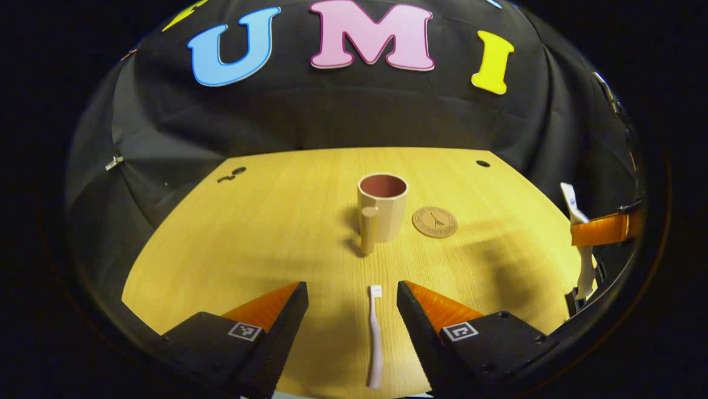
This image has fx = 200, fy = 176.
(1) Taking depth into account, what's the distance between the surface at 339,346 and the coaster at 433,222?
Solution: I get 28.7cm.
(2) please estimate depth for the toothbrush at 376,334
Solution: Roughly 17.9cm from the viewpoint.
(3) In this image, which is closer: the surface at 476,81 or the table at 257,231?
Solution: The table at 257,231, I think.
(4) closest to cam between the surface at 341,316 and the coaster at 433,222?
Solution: Going with the surface at 341,316.
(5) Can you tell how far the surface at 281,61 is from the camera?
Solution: 39.0cm, roughly.
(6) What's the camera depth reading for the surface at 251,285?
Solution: Its depth is about 23.7cm.
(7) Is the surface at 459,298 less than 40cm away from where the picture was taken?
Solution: yes
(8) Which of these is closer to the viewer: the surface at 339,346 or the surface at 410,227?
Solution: Pretty sure it's the surface at 339,346.
